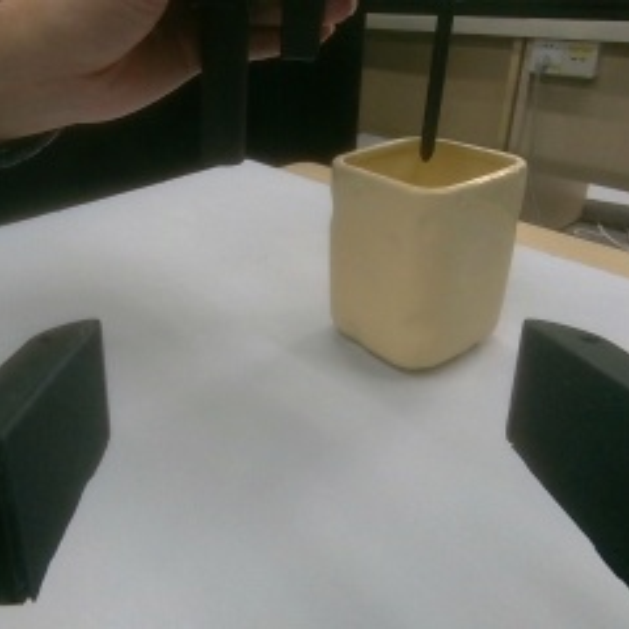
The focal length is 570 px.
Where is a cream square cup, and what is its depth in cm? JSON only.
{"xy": [425, 218], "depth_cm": 27.3}
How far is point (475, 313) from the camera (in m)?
0.318
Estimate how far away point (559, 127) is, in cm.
148.9
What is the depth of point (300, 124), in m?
1.260
